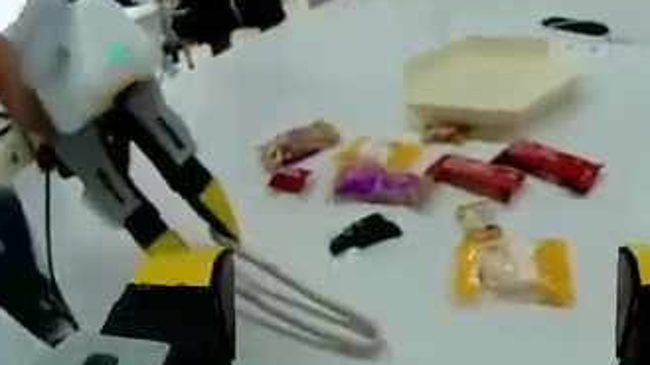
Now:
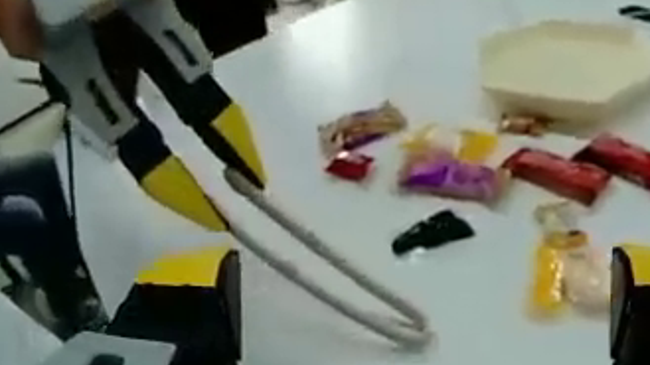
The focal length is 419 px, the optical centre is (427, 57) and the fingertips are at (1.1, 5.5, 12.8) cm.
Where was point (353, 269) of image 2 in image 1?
[309, 290]
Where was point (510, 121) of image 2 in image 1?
[434, 131]
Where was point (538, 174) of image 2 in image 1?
[459, 178]
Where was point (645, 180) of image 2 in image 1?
[558, 178]
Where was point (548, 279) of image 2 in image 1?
[466, 268]
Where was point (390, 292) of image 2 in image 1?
[344, 308]
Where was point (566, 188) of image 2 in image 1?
[485, 188]
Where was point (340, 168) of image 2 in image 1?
[281, 182]
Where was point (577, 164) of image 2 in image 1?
[496, 167]
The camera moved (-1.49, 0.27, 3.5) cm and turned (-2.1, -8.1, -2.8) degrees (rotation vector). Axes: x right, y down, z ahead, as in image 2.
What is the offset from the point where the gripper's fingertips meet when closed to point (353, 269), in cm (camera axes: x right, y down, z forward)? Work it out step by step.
Same point in image 1: (309, 290)
Lens distortion: too large to triangulate
Estimated depth ≈ 20.5 cm
Right of the camera ≈ -4.0 cm
Down from the camera ≈ 11.6 cm
From the fingertips = (right, down, depth) − fingertips = (-4.0, 11.6, 20.5) − (1.1, 5.5, 12.8) = (-5.1, 6.1, 7.7) cm
Would closing now pinch that exact spot? no
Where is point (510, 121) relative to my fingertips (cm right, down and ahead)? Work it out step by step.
Same point in image 1: (434, 131)
Lens distortion: too large to triangulate
Estimated depth ≈ 37.3 cm
Right of the camera ≈ 7.6 cm
Down from the camera ≈ 5.8 cm
From the fingertips = (right, down, depth) − fingertips = (7.6, 5.8, 37.3) − (1.1, 5.5, 12.8) = (6.5, 0.3, 24.5) cm
Would closing now pinch that exact spot? no
